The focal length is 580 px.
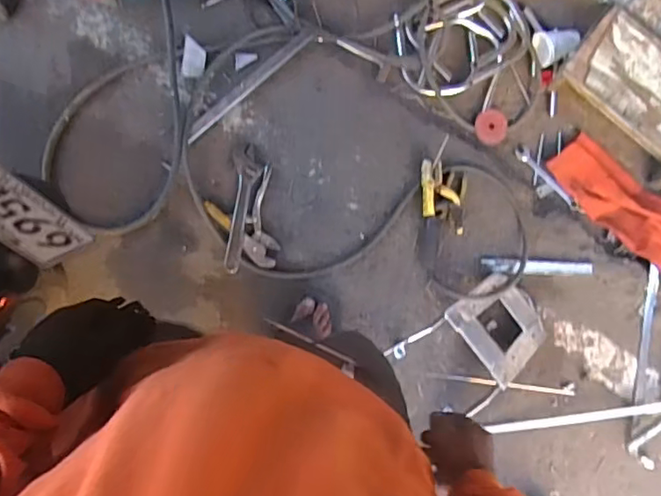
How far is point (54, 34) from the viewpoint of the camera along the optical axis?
126.1cm

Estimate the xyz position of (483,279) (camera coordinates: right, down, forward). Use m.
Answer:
(0.353, 0.072, 1.333)

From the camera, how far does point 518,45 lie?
4.666 ft

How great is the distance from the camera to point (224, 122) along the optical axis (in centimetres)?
128.9

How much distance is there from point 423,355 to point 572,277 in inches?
16.20

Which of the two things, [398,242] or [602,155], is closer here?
[398,242]

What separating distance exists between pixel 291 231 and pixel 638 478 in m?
0.997

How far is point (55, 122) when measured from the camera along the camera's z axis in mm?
1247

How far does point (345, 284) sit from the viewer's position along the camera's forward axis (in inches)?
51.56

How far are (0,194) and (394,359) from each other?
873 mm

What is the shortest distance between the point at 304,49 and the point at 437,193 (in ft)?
1.451

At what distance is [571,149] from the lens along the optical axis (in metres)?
1.451

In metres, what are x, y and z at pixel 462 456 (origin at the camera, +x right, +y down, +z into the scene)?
(0.139, 0.219, 0.608)

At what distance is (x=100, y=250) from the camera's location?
1.257 meters

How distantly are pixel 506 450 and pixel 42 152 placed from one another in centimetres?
122.2

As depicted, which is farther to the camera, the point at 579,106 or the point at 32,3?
the point at 579,106

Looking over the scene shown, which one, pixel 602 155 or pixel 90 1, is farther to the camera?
pixel 602 155

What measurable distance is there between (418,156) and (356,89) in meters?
0.211

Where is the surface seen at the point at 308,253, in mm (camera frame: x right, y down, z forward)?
(-50, 13, 1303)

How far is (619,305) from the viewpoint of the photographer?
1.397 metres

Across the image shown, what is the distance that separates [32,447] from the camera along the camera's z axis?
415 millimetres
